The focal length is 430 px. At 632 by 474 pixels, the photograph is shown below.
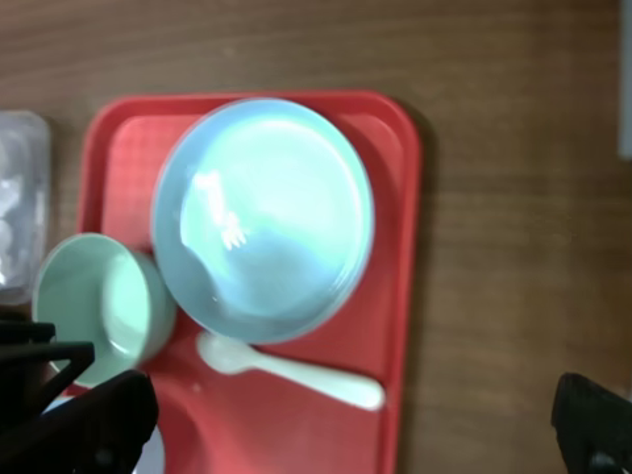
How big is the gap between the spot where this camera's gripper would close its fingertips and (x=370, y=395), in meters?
0.226

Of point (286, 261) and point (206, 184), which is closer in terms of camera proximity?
point (286, 261)

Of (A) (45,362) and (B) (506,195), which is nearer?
(A) (45,362)

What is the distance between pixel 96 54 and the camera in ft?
1.391

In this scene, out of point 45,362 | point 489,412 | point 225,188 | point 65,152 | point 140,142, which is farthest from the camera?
point 65,152

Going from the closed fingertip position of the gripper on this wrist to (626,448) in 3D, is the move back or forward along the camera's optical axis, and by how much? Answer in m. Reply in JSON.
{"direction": "back", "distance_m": 0.028}

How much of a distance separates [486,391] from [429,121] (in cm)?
19.5

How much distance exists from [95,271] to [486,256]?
0.332 meters

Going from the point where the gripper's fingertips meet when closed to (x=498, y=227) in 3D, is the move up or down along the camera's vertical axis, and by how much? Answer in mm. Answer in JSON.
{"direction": "up", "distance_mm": 41}

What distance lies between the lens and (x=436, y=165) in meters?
0.303

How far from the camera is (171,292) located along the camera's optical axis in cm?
34.8

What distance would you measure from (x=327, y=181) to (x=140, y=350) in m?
0.191

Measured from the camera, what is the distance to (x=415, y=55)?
1.024 ft

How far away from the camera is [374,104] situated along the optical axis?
12.16 inches

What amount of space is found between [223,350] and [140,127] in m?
0.213

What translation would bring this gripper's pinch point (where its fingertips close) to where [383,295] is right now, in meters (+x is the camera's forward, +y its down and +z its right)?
(0.216, 0.008, 0.042)

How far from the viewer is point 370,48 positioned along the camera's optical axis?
0.325 meters

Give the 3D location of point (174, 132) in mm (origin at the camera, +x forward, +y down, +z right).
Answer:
(383, -91, -122)

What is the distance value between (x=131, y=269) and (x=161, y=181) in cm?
8.9

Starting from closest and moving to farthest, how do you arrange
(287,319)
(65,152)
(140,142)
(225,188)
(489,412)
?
(489,412), (287,319), (225,188), (140,142), (65,152)

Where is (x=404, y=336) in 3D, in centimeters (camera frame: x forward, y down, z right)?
(30.4, 7.2, 6.4)

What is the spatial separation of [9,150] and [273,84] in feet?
0.837

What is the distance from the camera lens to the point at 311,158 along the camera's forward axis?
1.093 ft

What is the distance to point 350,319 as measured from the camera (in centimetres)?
31.9

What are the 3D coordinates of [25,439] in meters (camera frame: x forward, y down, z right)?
(0.066, 0.030, -0.042)

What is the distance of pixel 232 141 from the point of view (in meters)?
0.358

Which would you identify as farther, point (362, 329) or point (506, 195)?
point (362, 329)
